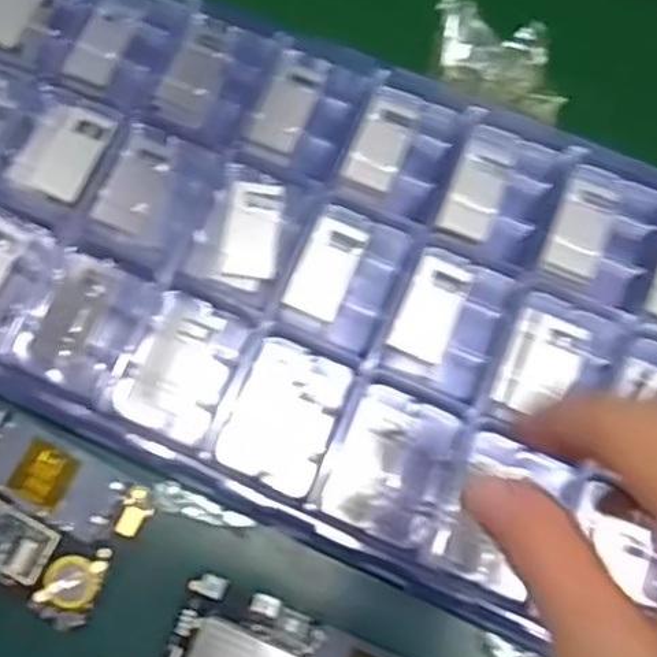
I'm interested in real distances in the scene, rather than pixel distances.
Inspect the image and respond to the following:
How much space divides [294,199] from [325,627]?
180 mm

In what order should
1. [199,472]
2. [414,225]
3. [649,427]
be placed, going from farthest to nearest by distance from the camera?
[414,225]
[199,472]
[649,427]

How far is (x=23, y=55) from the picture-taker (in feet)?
1.234

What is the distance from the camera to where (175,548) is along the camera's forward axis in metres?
0.359

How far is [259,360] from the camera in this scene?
0.358 meters

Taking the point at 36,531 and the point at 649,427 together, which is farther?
the point at 36,531

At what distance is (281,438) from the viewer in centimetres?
35.0

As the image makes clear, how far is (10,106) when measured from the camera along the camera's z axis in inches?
14.50

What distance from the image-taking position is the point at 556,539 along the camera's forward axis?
21.0cm

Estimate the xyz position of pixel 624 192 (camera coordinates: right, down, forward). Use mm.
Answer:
(129, -61, 392)

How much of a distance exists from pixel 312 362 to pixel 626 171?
166 mm

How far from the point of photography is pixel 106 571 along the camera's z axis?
35.3 cm

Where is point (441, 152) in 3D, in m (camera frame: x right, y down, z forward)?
(0.050, -0.080, 0.387)

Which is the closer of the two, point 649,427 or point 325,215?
point 649,427

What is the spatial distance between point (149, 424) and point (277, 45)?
0.183m

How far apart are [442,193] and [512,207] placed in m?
0.032

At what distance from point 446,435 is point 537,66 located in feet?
0.597

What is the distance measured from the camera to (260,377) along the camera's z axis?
0.356 m

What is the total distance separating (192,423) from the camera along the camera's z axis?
34.7cm

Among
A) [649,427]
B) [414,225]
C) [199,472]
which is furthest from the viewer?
[414,225]

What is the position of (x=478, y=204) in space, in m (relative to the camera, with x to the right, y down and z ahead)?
(0.065, -0.055, 0.384)
